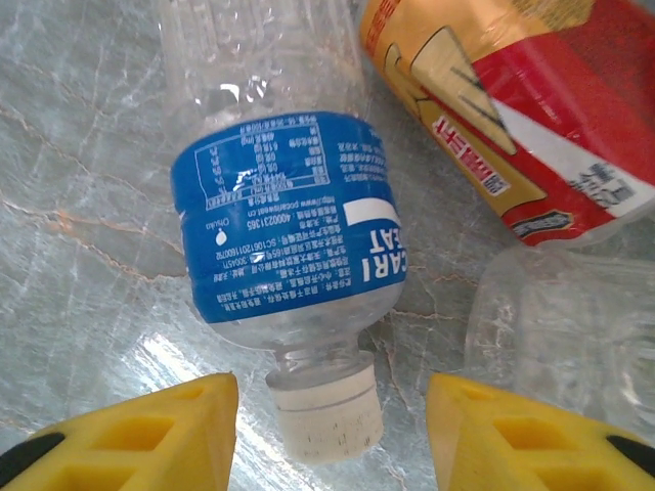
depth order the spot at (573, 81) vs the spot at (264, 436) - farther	spot at (264, 436)
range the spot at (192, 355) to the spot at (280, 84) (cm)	11
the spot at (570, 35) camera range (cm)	9
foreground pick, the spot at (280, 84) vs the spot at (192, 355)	spot at (280, 84)
